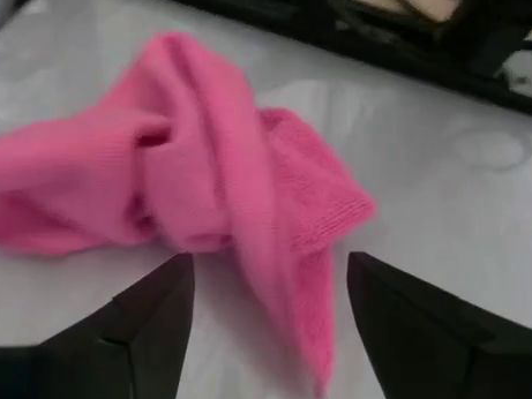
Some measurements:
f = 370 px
For this frame, decide whether the end effector is aligned with the towel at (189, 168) to within 1.8 cm. True or false? Answer: False.
What advance is still needed to bring the fingertips level with the towel? Answer: 4.4 cm.
